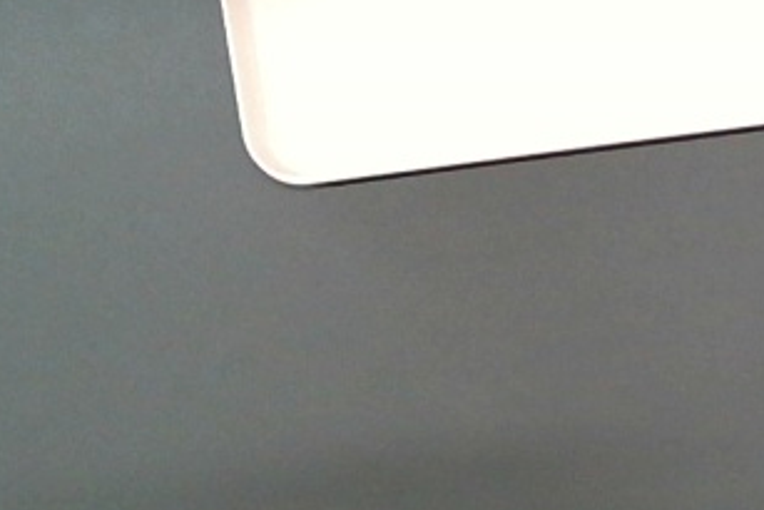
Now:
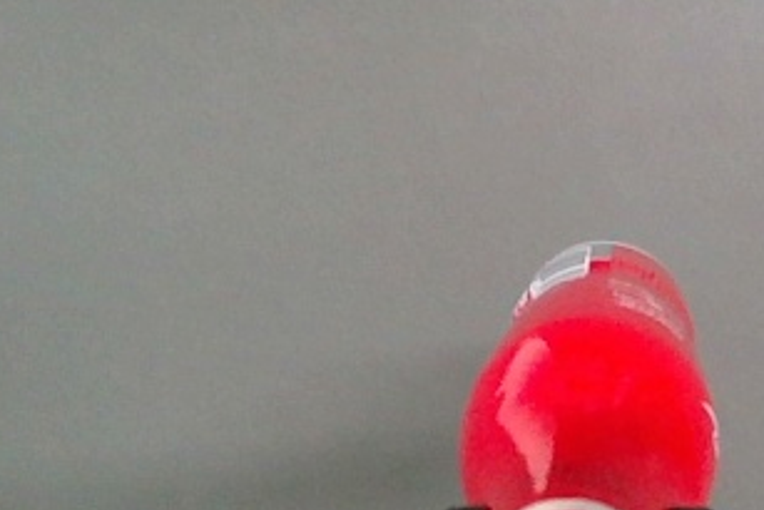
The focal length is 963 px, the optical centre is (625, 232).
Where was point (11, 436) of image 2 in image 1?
out of view
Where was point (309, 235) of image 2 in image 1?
out of view
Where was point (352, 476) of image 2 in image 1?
out of view
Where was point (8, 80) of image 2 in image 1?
[598, 244]
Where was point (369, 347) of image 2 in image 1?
out of view
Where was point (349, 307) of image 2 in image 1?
out of view
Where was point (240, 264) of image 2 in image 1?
out of view
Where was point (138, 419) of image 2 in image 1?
out of view
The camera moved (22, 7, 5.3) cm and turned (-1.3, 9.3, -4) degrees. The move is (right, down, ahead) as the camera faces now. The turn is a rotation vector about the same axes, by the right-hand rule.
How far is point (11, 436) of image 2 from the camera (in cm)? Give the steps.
In image 1: out of view, so can't triangulate
Depth: about 52.8 cm
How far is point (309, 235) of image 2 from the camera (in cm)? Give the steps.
In image 1: out of view, so can't triangulate
Depth: about 53.4 cm
